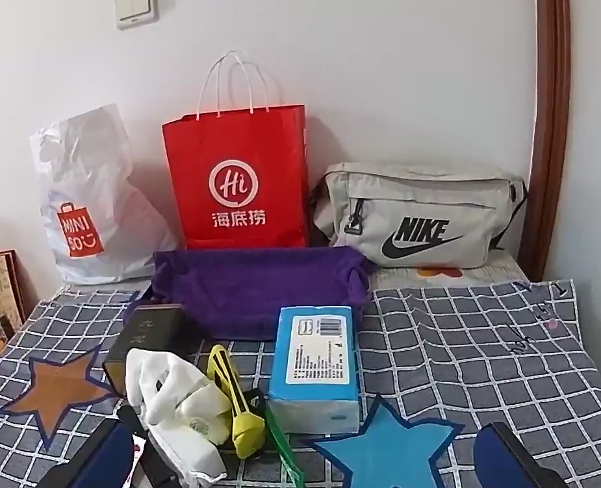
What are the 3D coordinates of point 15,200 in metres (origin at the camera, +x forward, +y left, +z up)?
(0.822, 0.711, 0.140)

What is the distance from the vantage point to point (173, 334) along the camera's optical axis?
464mm

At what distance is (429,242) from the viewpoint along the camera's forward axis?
665 mm

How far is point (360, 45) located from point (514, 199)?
16.63 inches

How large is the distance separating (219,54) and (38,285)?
2.485ft

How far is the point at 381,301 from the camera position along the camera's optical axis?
602 mm

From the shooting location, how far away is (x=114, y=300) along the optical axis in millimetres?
645

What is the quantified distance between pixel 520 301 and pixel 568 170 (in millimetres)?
320

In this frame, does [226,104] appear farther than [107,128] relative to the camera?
Yes

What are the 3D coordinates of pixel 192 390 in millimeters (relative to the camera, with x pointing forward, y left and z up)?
(334, 98, -130)

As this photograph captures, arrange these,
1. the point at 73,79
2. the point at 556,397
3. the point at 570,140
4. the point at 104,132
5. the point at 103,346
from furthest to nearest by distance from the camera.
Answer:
the point at 73,79, the point at 570,140, the point at 104,132, the point at 103,346, the point at 556,397

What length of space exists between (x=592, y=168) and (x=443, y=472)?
600mm

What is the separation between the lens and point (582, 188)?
620mm

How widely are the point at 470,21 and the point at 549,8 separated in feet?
0.584

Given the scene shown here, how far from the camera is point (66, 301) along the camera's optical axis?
2.130 feet

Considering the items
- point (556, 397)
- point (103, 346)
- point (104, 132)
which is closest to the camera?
point (556, 397)

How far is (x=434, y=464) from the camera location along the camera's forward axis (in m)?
0.327

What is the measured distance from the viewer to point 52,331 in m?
0.569

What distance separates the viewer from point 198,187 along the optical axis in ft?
2.246

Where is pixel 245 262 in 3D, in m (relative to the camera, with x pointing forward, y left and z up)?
(0.707, 0.098, -0.033)

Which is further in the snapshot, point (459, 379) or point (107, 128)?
point (107, 128)

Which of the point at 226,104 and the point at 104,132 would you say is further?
the point at 226,104

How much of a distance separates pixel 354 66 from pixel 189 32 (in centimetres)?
32.0
